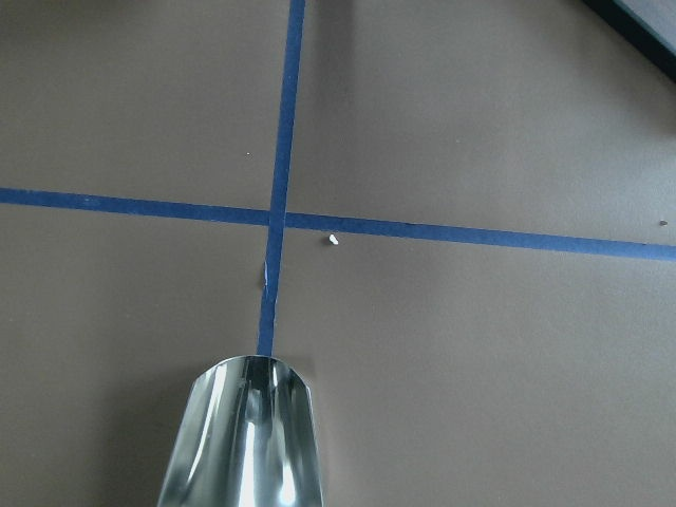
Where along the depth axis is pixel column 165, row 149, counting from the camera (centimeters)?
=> about 32.1 cm
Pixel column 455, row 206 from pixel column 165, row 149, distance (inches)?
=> about 7.7 in
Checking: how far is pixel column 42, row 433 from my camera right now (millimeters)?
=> about 310 mm
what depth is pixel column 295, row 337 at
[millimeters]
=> about 319 mm
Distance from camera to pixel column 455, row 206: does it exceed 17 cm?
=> yes
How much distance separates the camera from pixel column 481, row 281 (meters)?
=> about 0.326 m
